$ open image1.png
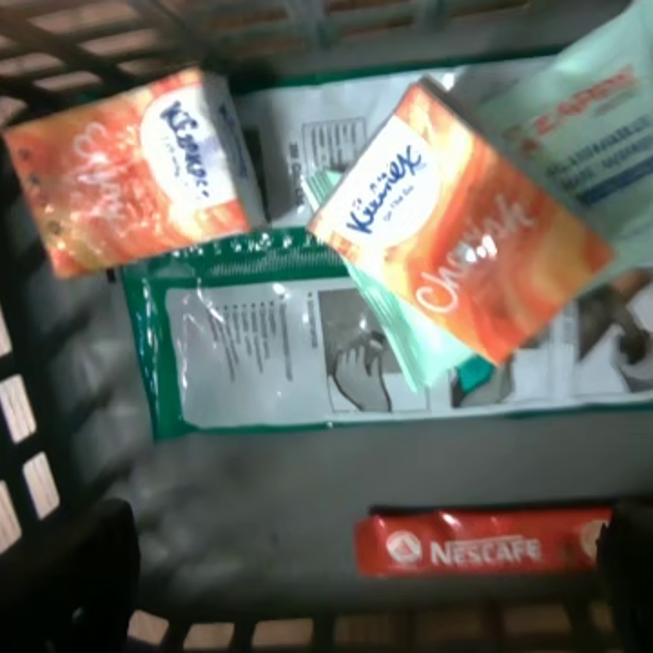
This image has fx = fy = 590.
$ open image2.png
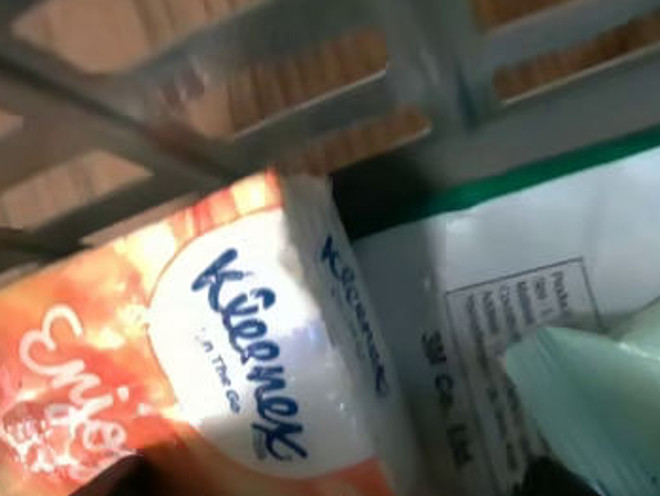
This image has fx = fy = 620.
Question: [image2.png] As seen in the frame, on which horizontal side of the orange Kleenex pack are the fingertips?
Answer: right

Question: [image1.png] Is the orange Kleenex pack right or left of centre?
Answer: right

